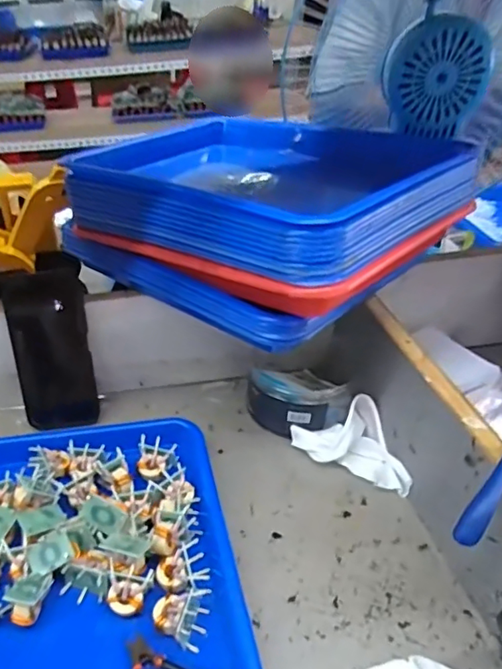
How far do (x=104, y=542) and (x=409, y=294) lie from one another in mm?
439

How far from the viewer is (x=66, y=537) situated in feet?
1.32

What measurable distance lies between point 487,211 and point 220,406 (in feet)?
2.37

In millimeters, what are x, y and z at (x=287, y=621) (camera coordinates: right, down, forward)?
(30, 233, 398)

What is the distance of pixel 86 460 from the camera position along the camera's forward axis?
0.50m

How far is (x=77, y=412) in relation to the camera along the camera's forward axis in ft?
1.87

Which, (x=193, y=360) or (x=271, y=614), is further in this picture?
(x=193, y=360)

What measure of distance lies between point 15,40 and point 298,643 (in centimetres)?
204.0

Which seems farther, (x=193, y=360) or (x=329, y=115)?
(x=329, y=115)

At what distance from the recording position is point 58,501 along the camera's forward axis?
17.49 inches

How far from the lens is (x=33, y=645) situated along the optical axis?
1.191ft

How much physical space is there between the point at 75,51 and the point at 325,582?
2.00 m

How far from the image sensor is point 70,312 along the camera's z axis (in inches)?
21.50

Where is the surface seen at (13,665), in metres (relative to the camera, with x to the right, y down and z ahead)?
(-0.185, 0.259, 0.348)

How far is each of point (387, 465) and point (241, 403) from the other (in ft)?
0.58

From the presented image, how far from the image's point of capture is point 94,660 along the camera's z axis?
35.5 cm

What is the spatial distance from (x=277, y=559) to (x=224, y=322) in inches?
8.62

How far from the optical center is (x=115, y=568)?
393mm

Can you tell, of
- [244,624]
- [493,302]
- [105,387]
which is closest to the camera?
[244,624]

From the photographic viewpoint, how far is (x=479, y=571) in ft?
1.36

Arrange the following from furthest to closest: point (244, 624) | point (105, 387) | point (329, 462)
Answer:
1. point (105, 387)
2. point (329, 462)
3. point (244, 624)

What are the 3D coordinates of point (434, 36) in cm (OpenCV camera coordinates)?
(15.6, -25.8, 56.8)

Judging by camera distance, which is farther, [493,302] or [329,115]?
[329,115]
